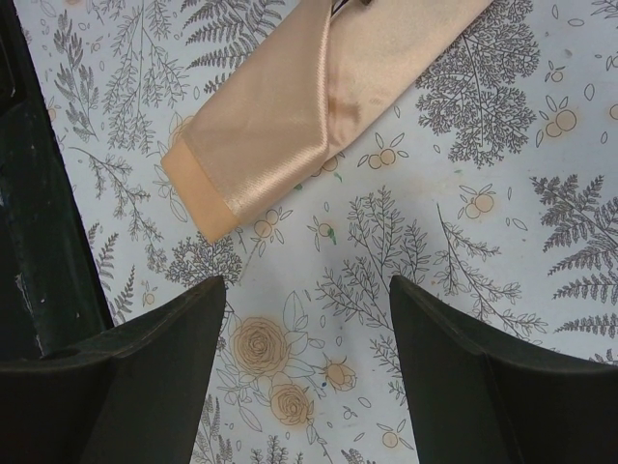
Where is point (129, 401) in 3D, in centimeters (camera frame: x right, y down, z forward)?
(-3.5, 3.2, 7.3)

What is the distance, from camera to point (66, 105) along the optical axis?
30.1 centimetres

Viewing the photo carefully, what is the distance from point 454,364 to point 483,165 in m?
0.161

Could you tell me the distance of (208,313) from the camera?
0.414 ft

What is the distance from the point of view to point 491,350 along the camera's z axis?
7.7 centimetres

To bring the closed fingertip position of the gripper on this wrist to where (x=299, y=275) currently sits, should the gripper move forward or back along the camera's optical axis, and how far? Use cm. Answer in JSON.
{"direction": "forward", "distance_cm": 9.4}

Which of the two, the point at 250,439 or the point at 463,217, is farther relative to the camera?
the point at 250,439

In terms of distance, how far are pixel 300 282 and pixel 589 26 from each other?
21.4 cm

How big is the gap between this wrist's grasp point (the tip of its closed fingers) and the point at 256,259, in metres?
0.109

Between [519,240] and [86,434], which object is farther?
[519,240]

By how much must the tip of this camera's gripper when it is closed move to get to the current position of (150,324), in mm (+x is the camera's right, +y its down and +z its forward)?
(-38, 3, -56)

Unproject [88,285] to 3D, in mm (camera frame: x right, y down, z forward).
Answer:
(-172, 38, 293)

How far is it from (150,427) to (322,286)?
0.537 ft

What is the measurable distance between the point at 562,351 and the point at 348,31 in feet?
0.701

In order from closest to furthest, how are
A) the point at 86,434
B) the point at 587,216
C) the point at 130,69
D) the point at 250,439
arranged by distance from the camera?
the point at 86,434
the point at 587,216
the point at 250,439
the point at 130,69

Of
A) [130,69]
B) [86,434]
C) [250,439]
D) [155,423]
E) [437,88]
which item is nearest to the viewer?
[86,434]

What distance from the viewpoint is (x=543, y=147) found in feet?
0.674

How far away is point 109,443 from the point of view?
0.222ft

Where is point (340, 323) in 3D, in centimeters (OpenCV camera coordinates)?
(1.9, 5.4, 23.6)

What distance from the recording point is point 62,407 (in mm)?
53

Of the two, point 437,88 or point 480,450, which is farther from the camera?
point 437,88

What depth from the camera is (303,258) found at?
0.243 meters

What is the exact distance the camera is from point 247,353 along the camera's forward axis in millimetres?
253

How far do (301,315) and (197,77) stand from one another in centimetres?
18.1

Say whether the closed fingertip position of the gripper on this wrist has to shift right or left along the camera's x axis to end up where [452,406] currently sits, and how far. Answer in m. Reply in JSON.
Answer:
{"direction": "right", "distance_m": 0.034}

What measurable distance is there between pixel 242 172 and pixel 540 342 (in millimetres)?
189

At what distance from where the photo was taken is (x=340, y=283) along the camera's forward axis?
0.774ft
